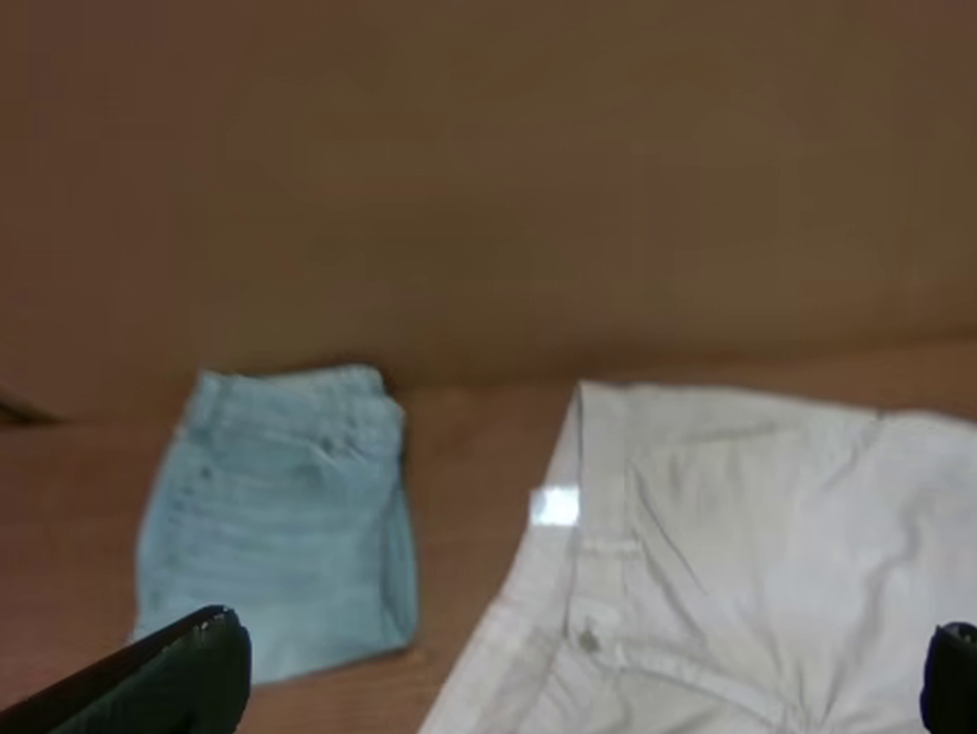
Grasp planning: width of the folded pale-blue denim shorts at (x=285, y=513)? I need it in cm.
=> Around 22.4 cm across.
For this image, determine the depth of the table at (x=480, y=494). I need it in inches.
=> It's about 25.2 in away.
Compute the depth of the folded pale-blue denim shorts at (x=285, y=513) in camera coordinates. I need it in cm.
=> It's roughly 61.0 cm from the lens.
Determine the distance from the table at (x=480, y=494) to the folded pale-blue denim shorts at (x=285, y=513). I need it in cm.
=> They're about 16.7 cm apart.
